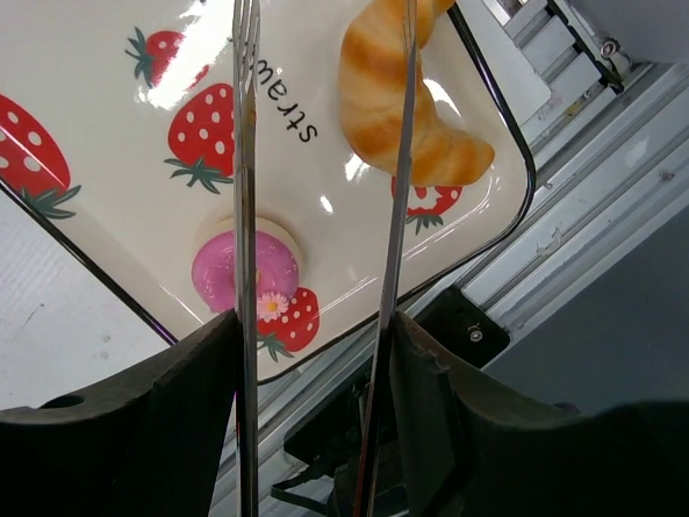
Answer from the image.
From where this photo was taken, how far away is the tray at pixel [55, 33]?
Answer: That's 24.3 cm.
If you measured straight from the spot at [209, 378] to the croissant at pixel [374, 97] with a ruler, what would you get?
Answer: 17.1 cm
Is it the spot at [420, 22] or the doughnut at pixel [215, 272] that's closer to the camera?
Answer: The spot at [420, 22] is closer.
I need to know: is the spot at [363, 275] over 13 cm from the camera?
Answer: yes
